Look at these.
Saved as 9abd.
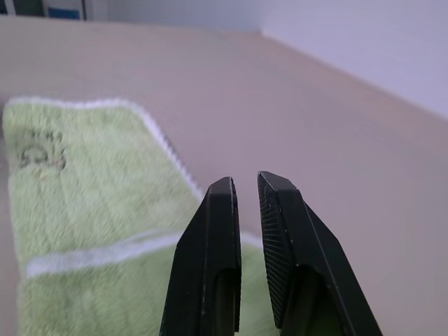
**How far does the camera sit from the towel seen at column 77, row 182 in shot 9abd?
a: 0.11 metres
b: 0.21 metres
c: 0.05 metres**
b

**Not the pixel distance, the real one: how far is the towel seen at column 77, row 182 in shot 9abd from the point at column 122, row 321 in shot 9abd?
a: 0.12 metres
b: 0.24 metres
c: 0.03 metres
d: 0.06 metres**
a

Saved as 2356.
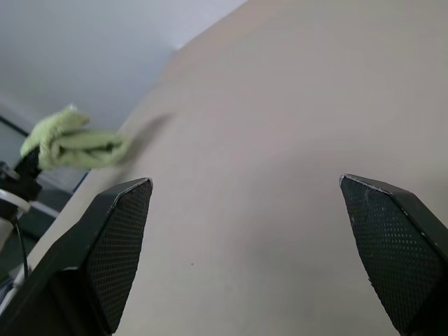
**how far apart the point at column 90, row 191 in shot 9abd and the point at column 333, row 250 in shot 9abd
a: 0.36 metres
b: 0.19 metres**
b

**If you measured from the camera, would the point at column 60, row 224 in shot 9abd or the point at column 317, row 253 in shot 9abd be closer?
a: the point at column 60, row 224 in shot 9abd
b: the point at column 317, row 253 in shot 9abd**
b

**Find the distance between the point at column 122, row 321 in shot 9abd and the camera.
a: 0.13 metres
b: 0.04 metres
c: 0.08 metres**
a

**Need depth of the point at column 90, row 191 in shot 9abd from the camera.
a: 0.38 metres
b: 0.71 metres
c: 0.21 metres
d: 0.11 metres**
c

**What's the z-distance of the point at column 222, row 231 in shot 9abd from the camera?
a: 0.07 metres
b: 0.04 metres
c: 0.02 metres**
a

